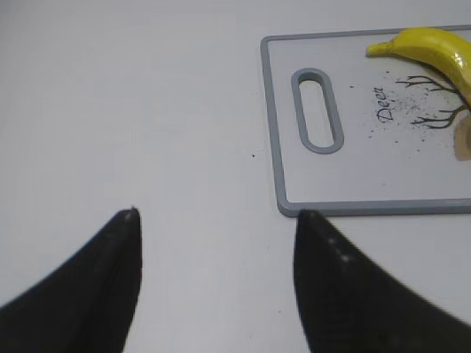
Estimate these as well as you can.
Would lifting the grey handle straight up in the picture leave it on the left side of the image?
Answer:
No.
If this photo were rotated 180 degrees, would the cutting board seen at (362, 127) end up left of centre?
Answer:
Yes.
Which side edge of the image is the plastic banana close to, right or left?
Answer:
Right.
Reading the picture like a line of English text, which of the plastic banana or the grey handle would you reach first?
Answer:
The grey handle.
